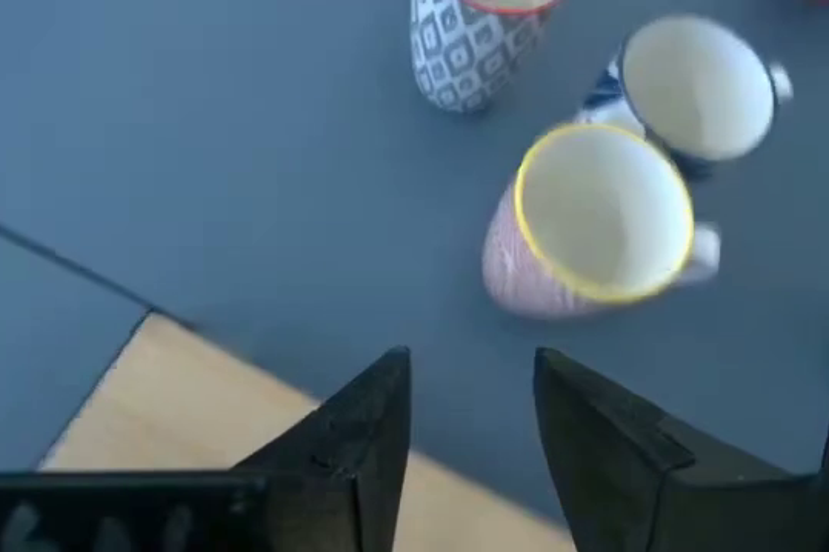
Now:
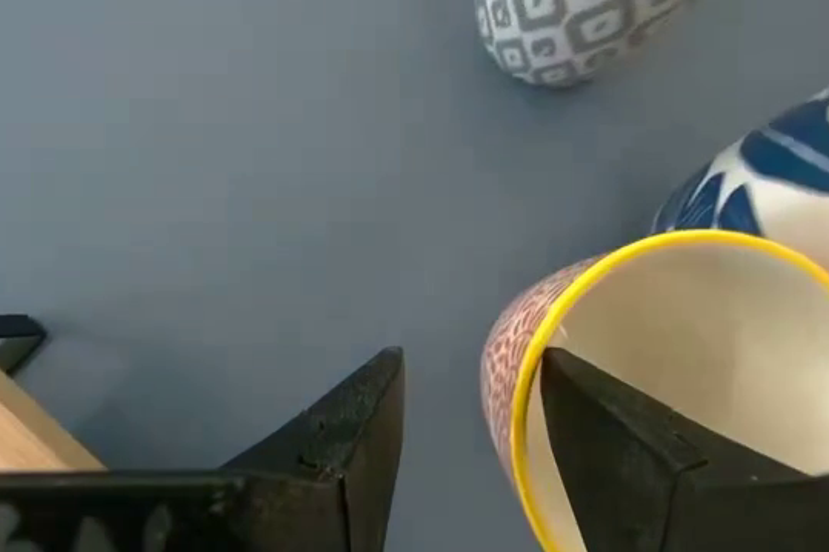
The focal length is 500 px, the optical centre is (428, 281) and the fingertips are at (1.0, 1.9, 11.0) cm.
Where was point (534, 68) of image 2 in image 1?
[461, 99]
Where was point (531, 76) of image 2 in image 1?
[460, 106]
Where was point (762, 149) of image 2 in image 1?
[592, 98]
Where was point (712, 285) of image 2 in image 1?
[588, 166]
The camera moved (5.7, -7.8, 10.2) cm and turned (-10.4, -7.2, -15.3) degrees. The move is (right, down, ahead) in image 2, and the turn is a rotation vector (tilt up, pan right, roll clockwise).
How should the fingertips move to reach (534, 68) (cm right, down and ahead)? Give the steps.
In image 1: (461, 99)
Lens distortion: small
Corrected for the turn = (461, 99) rotated by (10.4, 7.2, 15.3) degrees = (596, 9)
Parallax in x = 596 - 534 = 62 px
Pixels from centre = 596 - 428 = 168 px
Depth = (focal length · move right - pixels from centre · move ahead) / parallax = (500 · 5.7 - 168 · 10.2) / 62 = (2850 - 1713.6) / 62 = 1136.4 / 62 = 18.3 cm
Right of the camera = (x - centre x) · depth / focal length = (534 - 428) · 18.3 / 500 = 3.9 cm
Down from the camera = (y - centre y) · depth / focal length = (68 - 281) · 18.3 / 500 = -7.8 cm
Offset = (right, down, depth) - fingertips = (3.9, -7.8, 18.3) - (1.0, 1.9, 11.0) = (2.9, -9.7, 7.3) cm
Is that point where the fingertips would close? no
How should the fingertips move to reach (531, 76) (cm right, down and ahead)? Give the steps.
In image 1: (460, 106)
Lens distortion: small
Corrected for the turn = (460, 106) rotated by (10.4, 7.2, 15.3) degrees = (592, 17)
Parallax in x = 592 - 531 = 61 px
Pixels from centre = 592 - 428 = 164 px
Depth = (focal length · move right - pixels from centre · move ahead) / parallax = (500 · 5.7 - 164 · 10.2) / 61 = (2850 - 1672.8) / 61 = 1177.2 / 61 = 19.3 cm
Right of the camera = (x - centre x) · depth / focal length = (531 - 428) · 19.3 / 500 = 4.0 cm
Down from the camera = (y - centre y) · depth / focal length = (76 - 281) · 19.3 / 500 = -7.9 cm
Offset = (right, down, depth) - fingertips = (4.0, -7.9, 19.3) - (1.0, 1.9, 11.0) = (3.0, -9.8, 8.3) cm
Is that point where the fingertips would close? no
